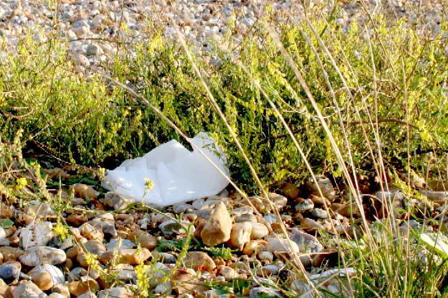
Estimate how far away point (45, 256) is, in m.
2.016
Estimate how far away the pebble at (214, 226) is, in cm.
212.7
